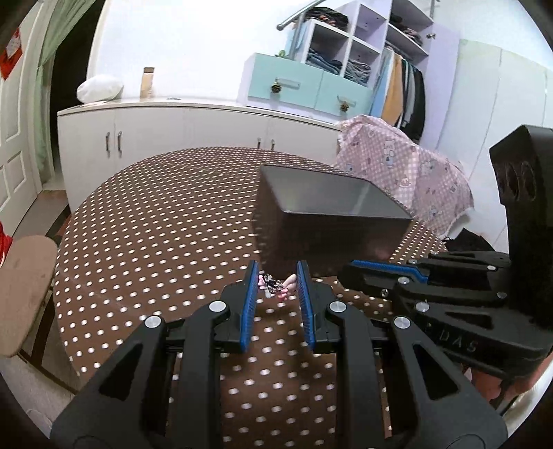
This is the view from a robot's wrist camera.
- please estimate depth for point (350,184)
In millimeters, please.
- Roughly 219 millimeters
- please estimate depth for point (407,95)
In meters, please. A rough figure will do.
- Roughly 1.05 meters
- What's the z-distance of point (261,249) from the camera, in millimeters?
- Roughly 189 millimeters
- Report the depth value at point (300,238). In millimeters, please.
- Roughly 154 millimeters
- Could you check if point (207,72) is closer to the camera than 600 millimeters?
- No
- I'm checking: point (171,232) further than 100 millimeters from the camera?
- Yes
